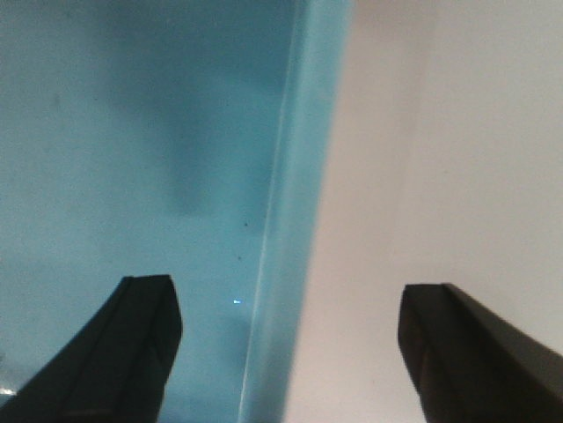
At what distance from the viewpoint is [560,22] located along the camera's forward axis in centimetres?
16.4

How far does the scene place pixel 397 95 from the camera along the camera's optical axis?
0.170 meters

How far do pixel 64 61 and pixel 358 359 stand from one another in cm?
16.6

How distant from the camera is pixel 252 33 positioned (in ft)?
0.527

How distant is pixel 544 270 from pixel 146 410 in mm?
164

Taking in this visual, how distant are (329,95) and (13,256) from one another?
137 millimetres

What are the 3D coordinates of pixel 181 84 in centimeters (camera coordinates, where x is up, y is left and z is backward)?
(4.2, 3.7, -16.1)

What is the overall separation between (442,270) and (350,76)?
87 mm

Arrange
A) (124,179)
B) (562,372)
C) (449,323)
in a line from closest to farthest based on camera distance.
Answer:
1. (562,372)
2. (449,323)
3. (124,179)

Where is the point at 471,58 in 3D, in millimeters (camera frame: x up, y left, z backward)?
(53, -72, -167)

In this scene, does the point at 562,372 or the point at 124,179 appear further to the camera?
the point at 124,179

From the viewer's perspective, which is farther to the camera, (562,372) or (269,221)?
(269,221)

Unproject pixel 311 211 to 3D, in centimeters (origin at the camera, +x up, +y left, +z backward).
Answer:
(-0.6, -1.3, -18.1)

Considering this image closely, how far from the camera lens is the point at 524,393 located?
0.225 feet

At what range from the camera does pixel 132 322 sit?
0.092 metres

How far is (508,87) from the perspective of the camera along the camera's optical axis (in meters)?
0.169

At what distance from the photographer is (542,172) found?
17.3 centimetres

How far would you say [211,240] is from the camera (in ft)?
0.565

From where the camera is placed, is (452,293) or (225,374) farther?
(225,374)

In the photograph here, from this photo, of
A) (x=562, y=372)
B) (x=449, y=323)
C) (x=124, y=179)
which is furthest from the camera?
(x=124, y=179)

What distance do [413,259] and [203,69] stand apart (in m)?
0.112

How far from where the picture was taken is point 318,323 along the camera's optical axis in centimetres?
18.6

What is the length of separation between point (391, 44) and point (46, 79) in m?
0.129
